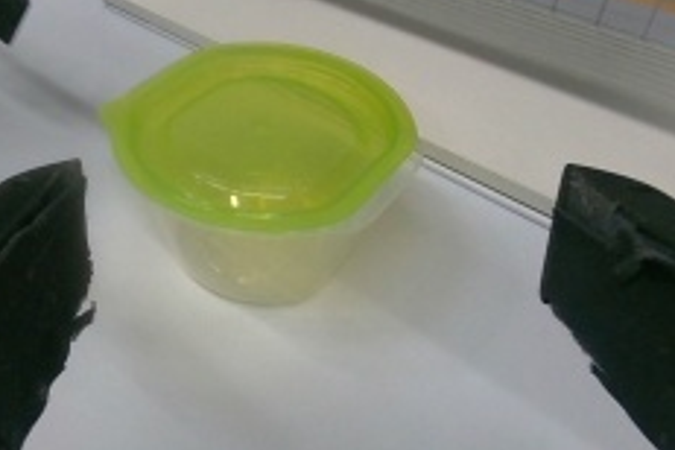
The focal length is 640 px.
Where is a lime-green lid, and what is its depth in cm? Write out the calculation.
Pixel: (264, 135)
Edge pixels: (112, 138), (416, 138)
Span in the image = 416 - 112 = 304 px
Physical span: about 10.5 cm
Distance from the camera = focal length * physical span / span in the image = 640 * 10.5 / 304 = 22.1 cm
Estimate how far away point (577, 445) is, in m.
0.20
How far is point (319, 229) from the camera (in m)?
0.19
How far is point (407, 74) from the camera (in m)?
0.33
